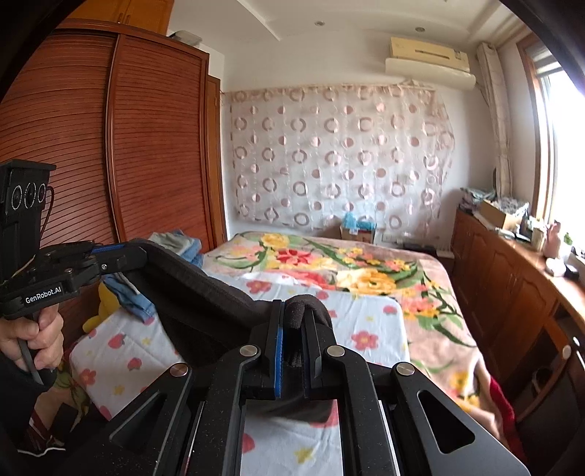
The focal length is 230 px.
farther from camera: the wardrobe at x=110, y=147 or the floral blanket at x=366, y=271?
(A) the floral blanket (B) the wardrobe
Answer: A
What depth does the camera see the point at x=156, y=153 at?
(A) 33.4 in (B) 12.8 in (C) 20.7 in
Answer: A
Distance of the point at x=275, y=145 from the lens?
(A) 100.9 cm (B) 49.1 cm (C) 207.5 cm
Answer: C
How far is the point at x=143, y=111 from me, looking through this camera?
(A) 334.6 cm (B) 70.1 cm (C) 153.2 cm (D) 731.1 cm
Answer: B
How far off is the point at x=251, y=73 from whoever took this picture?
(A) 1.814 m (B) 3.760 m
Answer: A
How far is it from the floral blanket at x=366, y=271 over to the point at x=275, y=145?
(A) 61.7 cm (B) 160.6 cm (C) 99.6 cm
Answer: B
